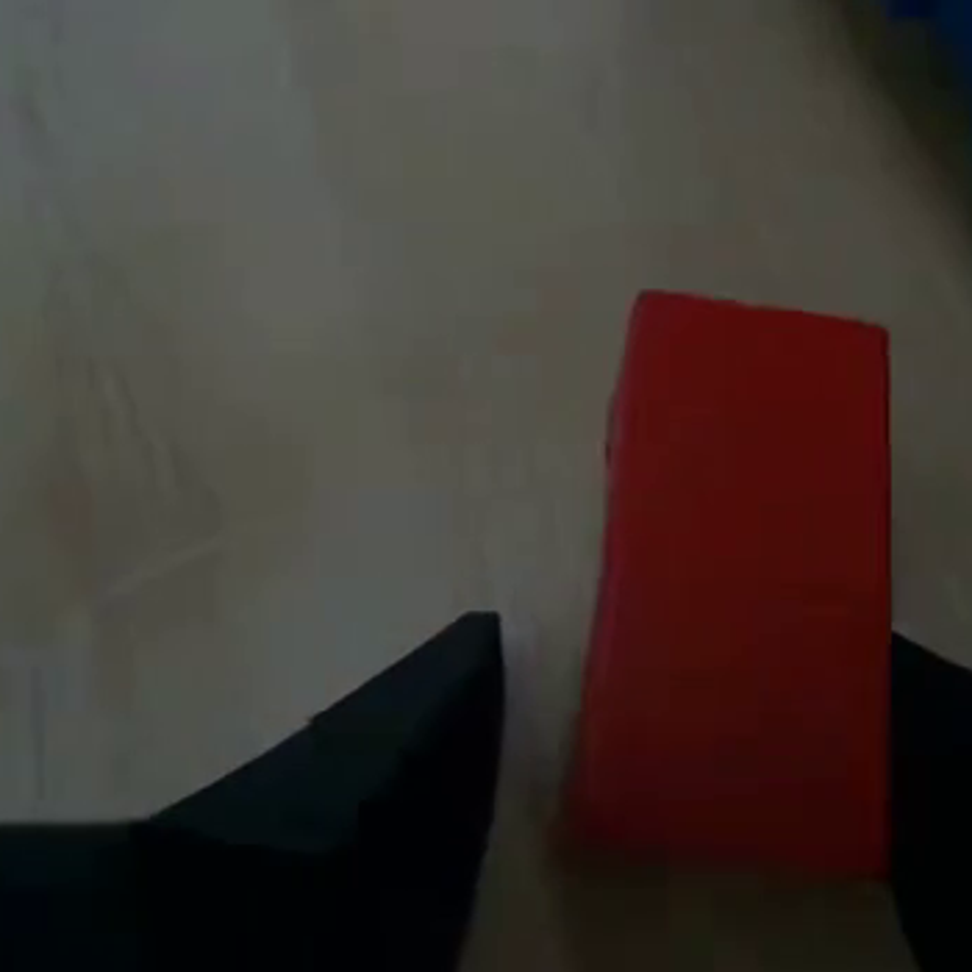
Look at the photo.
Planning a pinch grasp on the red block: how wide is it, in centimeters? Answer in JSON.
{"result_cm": 2.9}
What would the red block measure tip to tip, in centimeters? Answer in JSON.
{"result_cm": 6.0}
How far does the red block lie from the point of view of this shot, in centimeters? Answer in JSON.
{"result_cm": 9.2}
